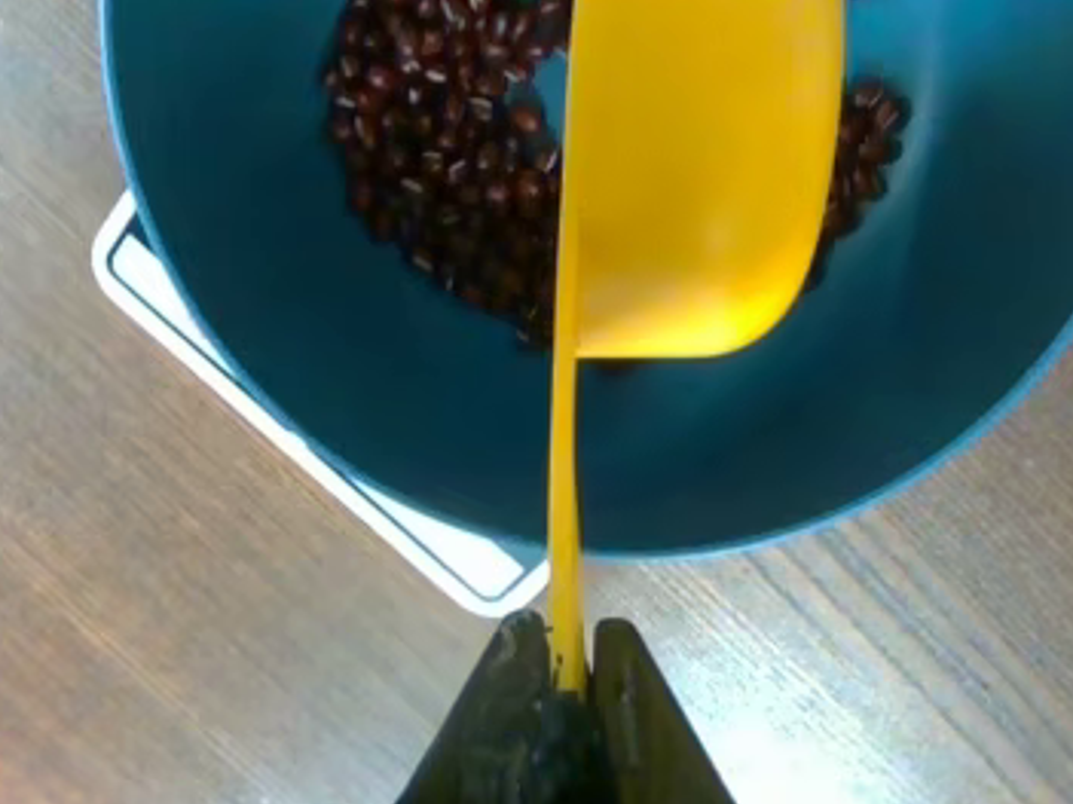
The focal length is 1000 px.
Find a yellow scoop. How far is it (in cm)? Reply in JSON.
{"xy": [701, 108], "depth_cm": 10.5}
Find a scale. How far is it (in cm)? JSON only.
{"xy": [484, 573], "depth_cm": 27.3}
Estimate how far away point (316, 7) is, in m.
0.207
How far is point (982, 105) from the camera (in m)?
0.194
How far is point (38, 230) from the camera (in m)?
0.286
